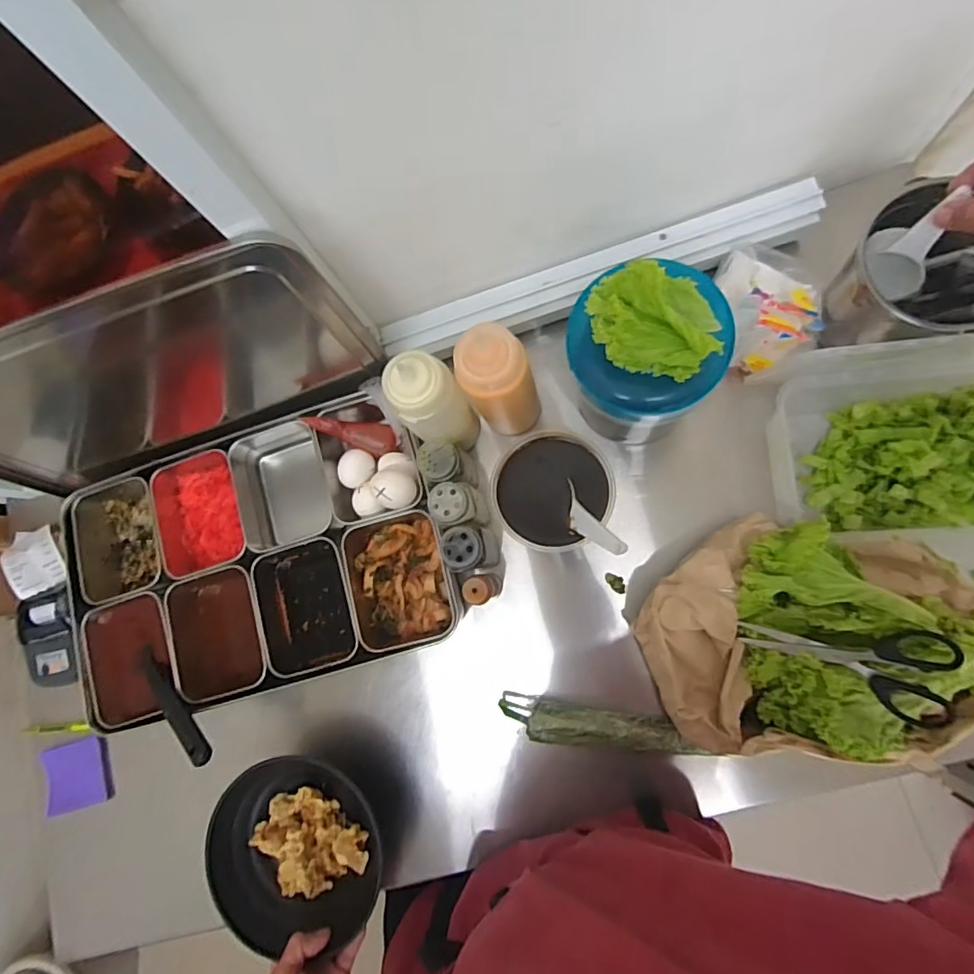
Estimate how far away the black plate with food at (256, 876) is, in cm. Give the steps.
Opposite edges: (276, 757), (276, 961)
Physical size ≈ 21.0 cm
Size in pixels = 961 − 757 = 204 px
Focal length ≈ 530 px
Depth = focal length × physical size ÷ size in pixels = 530 × 21.0 ÷ 204 = 54.6 cm
